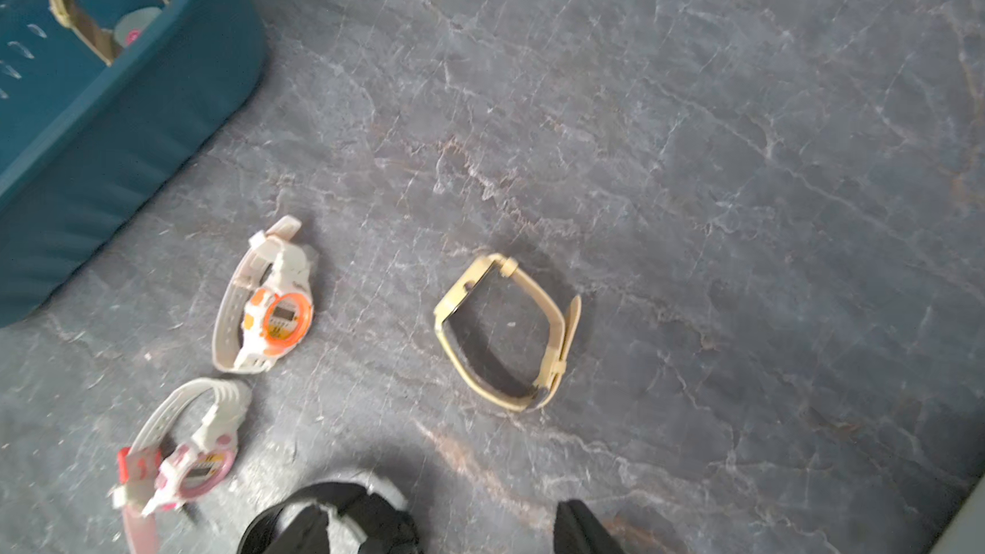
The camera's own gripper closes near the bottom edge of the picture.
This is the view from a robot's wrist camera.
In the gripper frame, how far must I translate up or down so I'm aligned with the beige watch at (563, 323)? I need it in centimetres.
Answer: up by 0.8 cm
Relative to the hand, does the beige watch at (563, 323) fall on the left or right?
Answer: right
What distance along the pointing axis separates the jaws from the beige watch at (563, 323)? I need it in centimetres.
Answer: 9.1 cm
